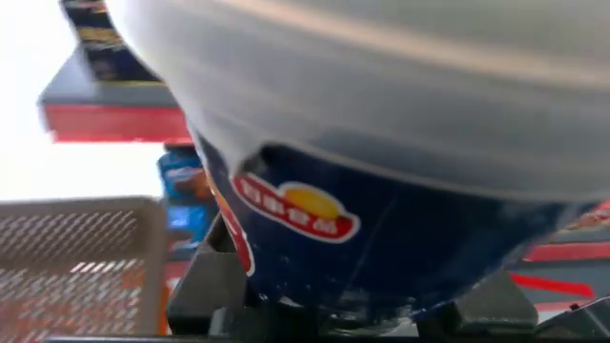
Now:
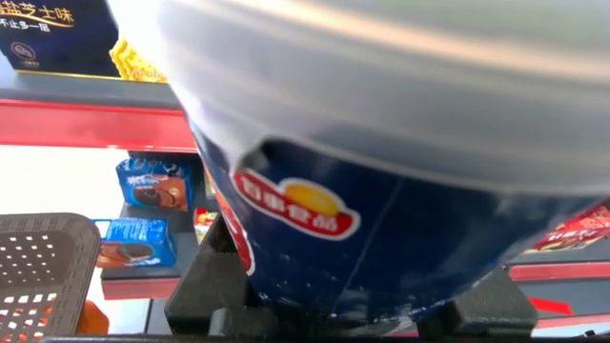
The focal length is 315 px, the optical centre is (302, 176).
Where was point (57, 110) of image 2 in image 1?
[133, 111]
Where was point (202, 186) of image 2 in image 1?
hidden
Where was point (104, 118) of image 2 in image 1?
[168, 116]
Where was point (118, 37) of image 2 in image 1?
hidden
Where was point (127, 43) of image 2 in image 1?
hidden
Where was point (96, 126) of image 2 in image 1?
[162, 122]
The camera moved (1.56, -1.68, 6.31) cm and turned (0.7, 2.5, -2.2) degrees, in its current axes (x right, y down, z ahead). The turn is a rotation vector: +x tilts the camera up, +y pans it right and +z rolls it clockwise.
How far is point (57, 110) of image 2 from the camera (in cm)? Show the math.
Same point in image 1: (133, 111)
Lens distortion: small
Corrected for the turn = (133, 111) rotated by (-0.7, -2.5, 2.2) degrees = (118, 107)
Parallax in x = 118 - 57 = 61 px
Pixels from centre = 118 - 302 = -184 px
Depth = (focal length × move right - pixels from centre × move ahead) / parallax = (315 × 1.56 - (-184) × 6.31) / 61 = (491.4 - (-1161.04)) / 61 = 1652.44 / 61 = 27.1 cm
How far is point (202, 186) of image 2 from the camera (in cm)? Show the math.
Same point in image 1: hidden, so can't triangulate
Depth ≈ 68.2 cm
